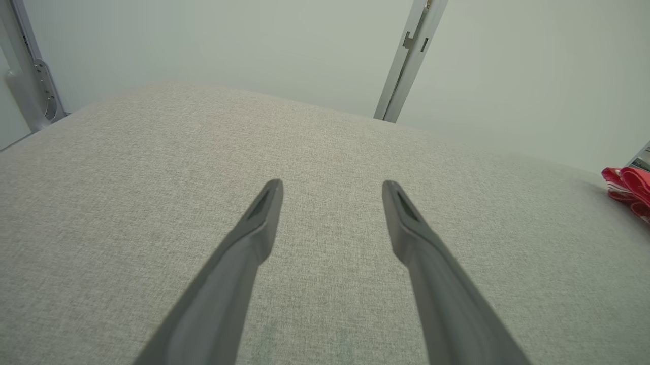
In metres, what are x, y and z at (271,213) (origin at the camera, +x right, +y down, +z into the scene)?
(-0.019, 0.014, 0.087)

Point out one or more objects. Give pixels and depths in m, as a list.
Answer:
- wall [203, 40]: 0.638 m

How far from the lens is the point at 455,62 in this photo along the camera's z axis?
2.219ft

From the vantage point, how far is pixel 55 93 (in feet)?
2.290

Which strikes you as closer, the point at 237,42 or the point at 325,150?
the point at 325,150

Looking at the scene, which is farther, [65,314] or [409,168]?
[409,168]

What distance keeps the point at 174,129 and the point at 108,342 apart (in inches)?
8.89

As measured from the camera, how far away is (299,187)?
253 millimetres

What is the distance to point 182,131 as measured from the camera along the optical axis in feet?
0.952

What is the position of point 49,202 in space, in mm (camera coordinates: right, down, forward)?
(-219, 22, 184)

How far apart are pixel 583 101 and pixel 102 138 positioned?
1176 millimetres

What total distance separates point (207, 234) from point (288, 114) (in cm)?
24.3

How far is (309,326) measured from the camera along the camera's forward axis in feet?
0.531

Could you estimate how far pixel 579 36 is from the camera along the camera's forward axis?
0.631 meters

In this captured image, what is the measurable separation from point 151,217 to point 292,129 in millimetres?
203

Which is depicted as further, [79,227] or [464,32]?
[464,32]

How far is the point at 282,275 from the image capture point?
0.182 meters

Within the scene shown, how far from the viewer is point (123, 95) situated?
35.4 cm
